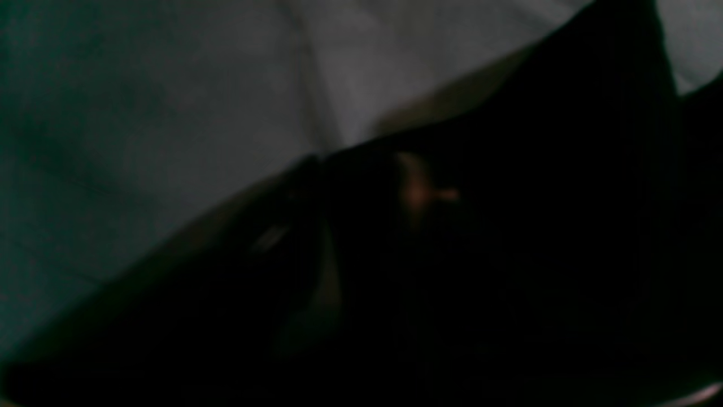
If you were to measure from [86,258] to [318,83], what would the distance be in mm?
99

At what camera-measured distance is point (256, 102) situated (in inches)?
4.00

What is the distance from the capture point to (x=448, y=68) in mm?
106

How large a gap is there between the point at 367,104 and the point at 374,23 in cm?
2.6

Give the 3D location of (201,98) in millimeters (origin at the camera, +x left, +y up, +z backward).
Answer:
(54, 35, -100)

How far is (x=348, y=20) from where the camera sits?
0.101 metres

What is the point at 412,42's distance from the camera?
104mm

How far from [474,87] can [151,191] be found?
114mm

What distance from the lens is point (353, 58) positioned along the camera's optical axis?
0.337 ft

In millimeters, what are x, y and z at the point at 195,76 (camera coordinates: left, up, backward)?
(56, 42, -99)

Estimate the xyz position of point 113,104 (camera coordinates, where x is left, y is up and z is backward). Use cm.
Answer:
(8.2, 3.3, -9.7)

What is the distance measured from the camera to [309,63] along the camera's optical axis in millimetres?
101

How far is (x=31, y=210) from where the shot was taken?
0.099m

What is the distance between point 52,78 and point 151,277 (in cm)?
7.0

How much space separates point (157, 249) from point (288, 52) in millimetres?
80

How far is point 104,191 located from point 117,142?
1.7cm

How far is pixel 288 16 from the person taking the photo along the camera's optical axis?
3.89 inches

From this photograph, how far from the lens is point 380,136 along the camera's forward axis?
103 millimetres
